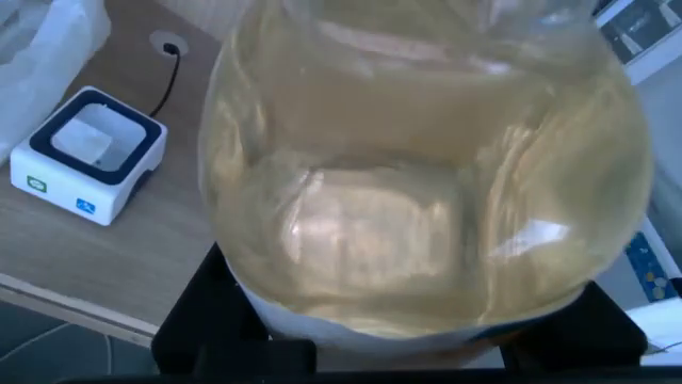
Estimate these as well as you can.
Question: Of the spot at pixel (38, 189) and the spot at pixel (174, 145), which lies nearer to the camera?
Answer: The spot at pixel (38, 189).

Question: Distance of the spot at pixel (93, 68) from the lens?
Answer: 45.5 cm.

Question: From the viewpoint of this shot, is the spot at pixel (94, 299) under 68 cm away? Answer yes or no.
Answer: Yes.

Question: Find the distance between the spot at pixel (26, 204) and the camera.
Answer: 33.9 cm.

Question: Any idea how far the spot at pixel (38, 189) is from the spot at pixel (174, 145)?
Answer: 15.8 cm.

